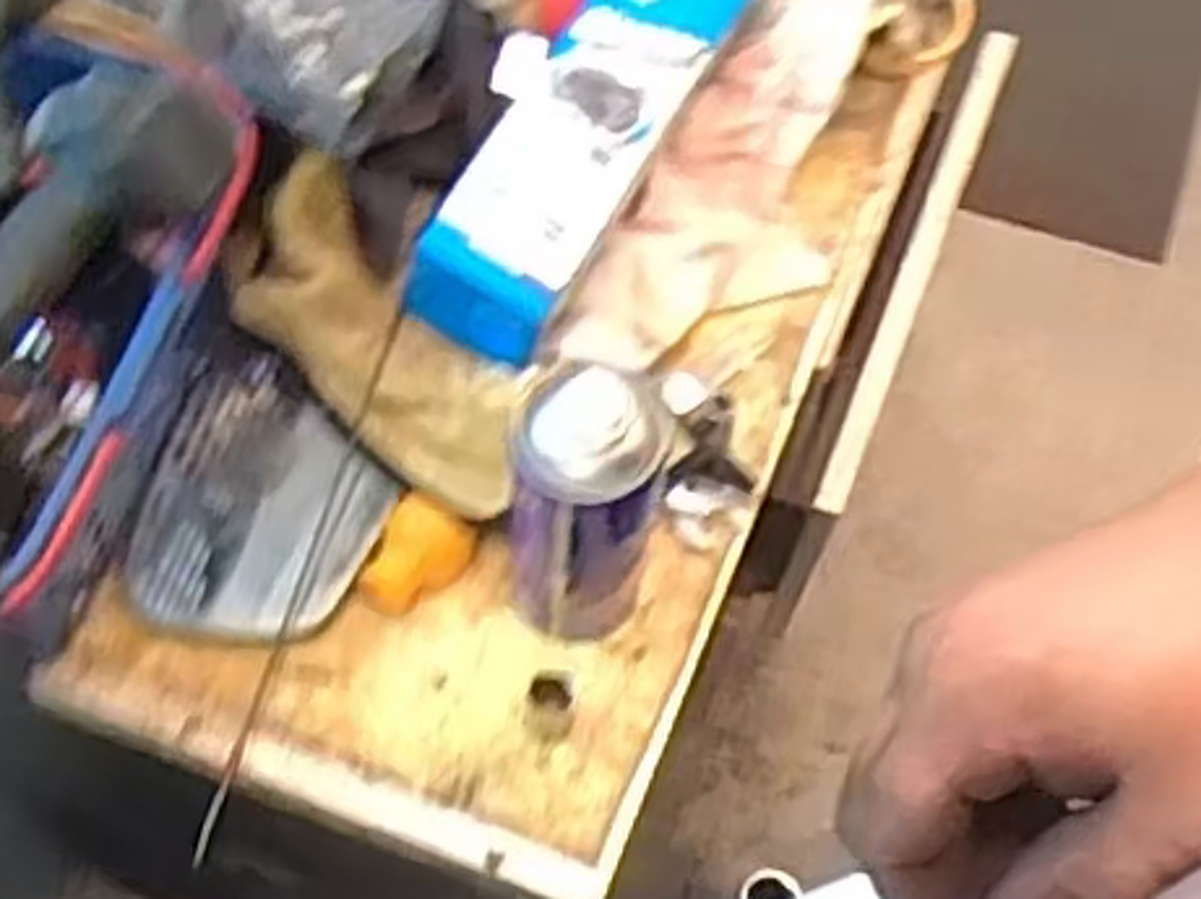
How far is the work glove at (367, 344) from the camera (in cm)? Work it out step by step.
Edge pixels: (249, 242), (508, 501)
Real span: about 18.9 cm
Span in pixels = sqrt((508 - 249)^2 + (501 - 242)^2) = 366 px
Focal length: about 1500 px
Depth = focal length * real span / span in pixels = 1500 * 18.9 / 366 = 77.5 cm
